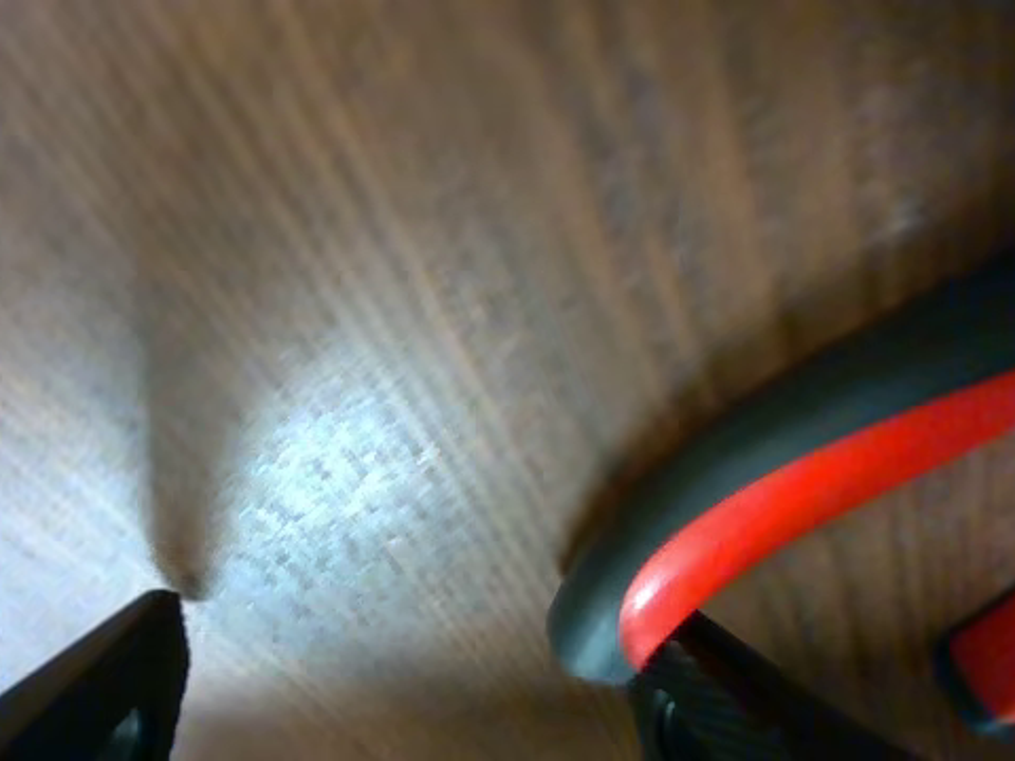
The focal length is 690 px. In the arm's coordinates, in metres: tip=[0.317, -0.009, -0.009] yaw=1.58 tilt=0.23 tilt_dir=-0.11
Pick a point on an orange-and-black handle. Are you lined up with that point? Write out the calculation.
Orange-and-black handle: pixel (965, 366)
Spot straight below the gripper: (404, 588)
Gap right in the picture: about 0.049 m
Gap up in the picture: about 0.050 m
Picture right, in the arm's axes = (cos(yaw), sin(yaw)) = (cos(1.58), sin(1.58)) = (-0.009, 1.000)
Picture up, in the arm's axes = (-sin(yaw), cos(yaw)) = (-1.000, -0.009)
Move = gap right * picture right + gap up * picture up = 0.049 * (-0.009, 1.000) + 0.050 * (-1.000, -0.009) = (-0.050, 0.049) m
Goal = tip + move = (0.317, -0.009) + (-0.050, 0.049) = (0.267, 0.040) m
Length of the move = sqrt((-0.050)^2 + 0.049^2) = 0.070 m
Lined up (within 0.02 m)? 0.070 >= 0.02, so no
